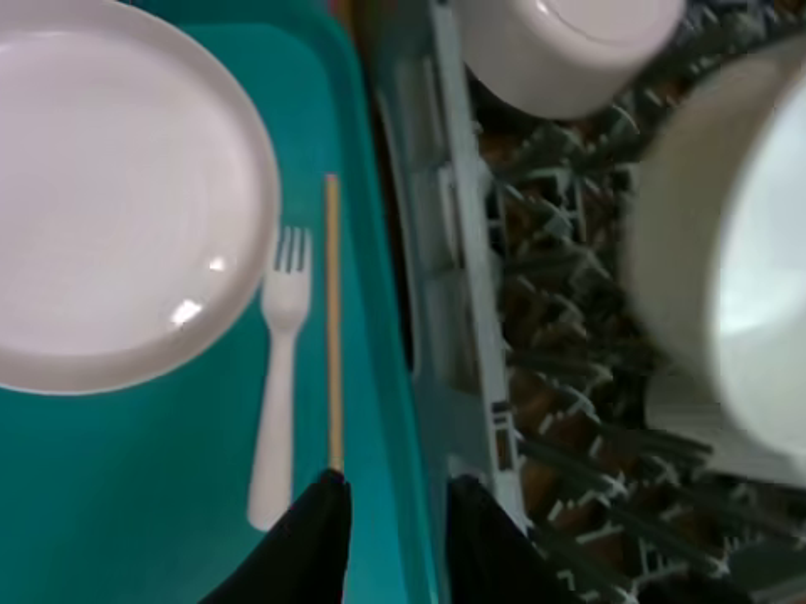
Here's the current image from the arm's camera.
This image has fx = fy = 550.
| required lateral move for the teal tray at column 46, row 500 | left |
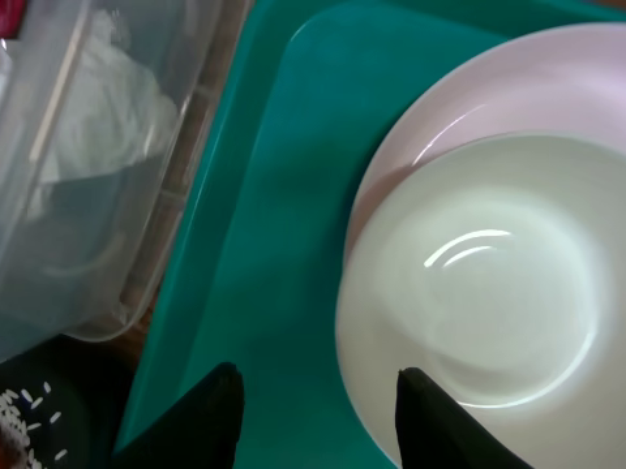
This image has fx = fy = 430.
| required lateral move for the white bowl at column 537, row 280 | right |
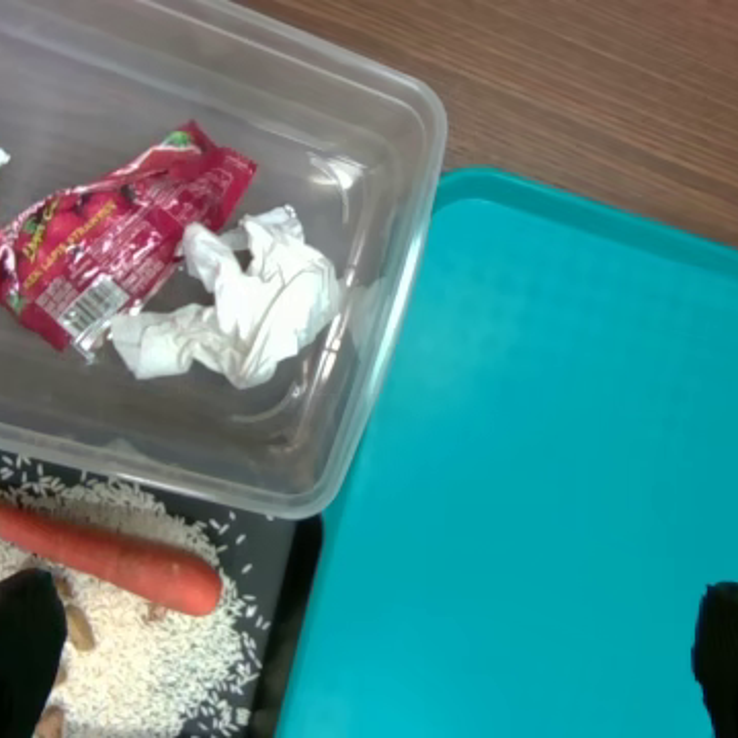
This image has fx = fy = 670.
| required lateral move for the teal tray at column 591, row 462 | right |
